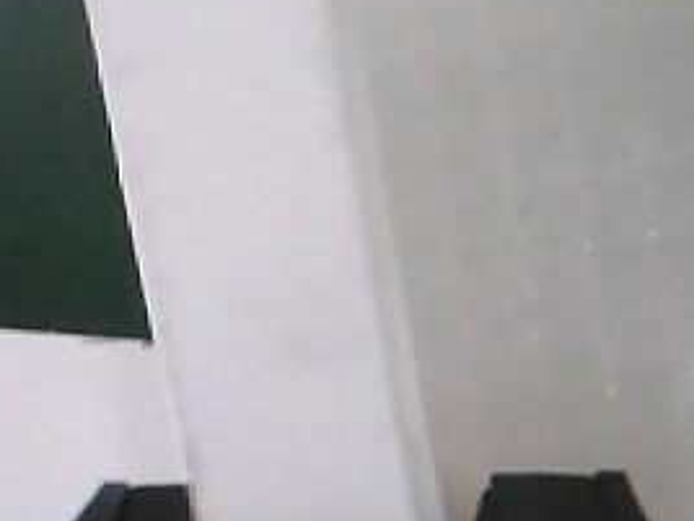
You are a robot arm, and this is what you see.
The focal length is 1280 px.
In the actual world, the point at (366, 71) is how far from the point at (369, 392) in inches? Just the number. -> 8.6
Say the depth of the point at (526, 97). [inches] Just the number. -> 12.3
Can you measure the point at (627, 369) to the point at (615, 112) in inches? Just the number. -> 2.6
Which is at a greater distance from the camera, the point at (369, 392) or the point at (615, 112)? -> point at (615, 112)
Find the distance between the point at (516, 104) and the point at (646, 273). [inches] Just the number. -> 2.2
